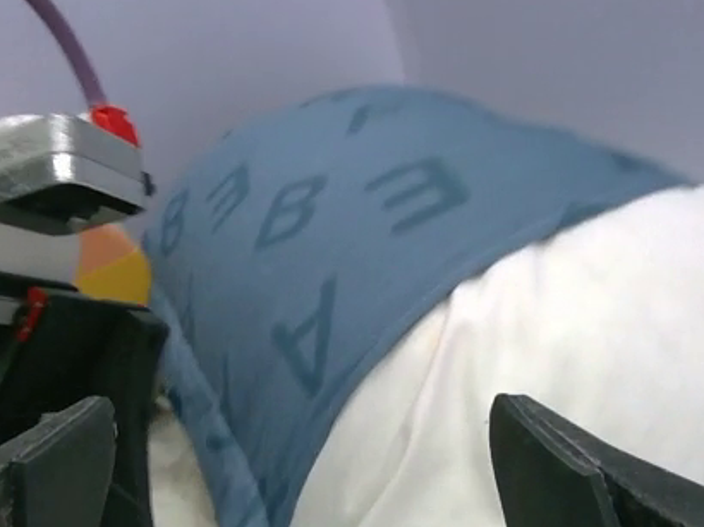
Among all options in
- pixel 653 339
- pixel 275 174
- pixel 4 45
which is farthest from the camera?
pixel 4 45

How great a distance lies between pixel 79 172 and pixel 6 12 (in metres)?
0.573

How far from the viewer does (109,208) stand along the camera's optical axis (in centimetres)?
21.6

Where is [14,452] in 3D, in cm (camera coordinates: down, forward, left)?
(3.0, 10.4, 5.4)

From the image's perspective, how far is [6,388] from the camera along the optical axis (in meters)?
0.228

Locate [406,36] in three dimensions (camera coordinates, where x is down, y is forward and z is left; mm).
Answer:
(-307, 951, -73)

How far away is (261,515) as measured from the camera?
33.2cm

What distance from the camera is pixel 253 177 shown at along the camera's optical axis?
487 millimetres

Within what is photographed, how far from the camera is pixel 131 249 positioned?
1.893 feet

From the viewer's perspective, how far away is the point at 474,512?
0.800ft

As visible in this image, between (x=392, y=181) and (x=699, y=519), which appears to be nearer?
(x=699, y=519)

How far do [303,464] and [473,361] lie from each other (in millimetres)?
94

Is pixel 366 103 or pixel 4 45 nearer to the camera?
pixel 366 103

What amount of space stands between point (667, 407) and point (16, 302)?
0.764ft

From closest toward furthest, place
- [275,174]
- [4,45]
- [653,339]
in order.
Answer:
[653,339], [275,174], [4,45]

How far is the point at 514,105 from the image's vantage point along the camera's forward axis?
85.8cm

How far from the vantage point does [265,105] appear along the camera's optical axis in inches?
34.11

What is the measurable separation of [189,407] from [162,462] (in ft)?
0.639

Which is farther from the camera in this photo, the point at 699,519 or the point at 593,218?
the point at 593,218

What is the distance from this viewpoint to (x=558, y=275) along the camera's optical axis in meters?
0.286

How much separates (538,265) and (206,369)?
23.3 cm

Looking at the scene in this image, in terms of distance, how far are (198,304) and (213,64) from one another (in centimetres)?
44.0

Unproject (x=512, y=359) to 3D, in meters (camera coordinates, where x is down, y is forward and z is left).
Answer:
(0.038, 0.265, -0.063)
